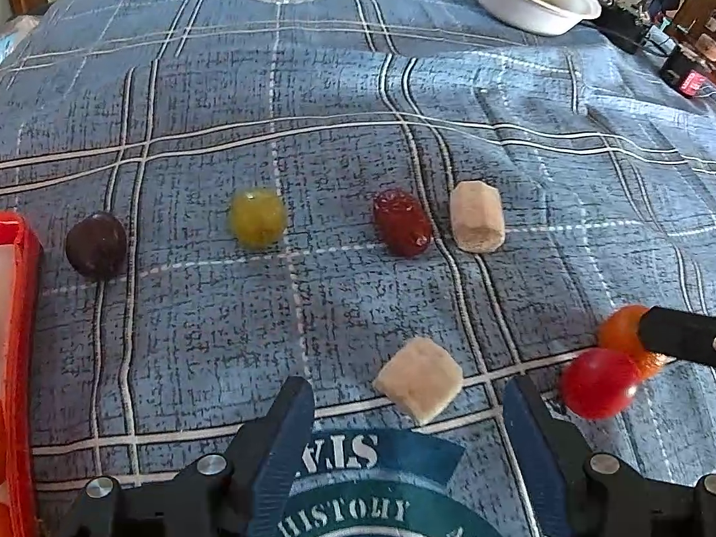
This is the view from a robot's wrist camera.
If the green grape at pixel (257, 218) and the red date were packed in a box in reverse order from how the photo shows them, which side would the red date be on, right or left?
Answer:
left
If you cut out the red date and the dark plum and pasted them in a row reversing their left-to-right order, which would be leftmost, the red date or the dark plum?
Answer:
the red date
Should I advise someone starting from the green grape at pixel (257, 218) to search to the left in the image for the pale cube at pixel (420, 380)?
Answer:
no
Should the operator aim the camera further left or right to frame the dark plum in the middle?
Answer:
left
Suppose the wrist-camera picture is spun 180 degrees. Of the dark plum or the pale cube at pixel (420, 380), which ends up closer to the image's top?
Answer:
the pale cube
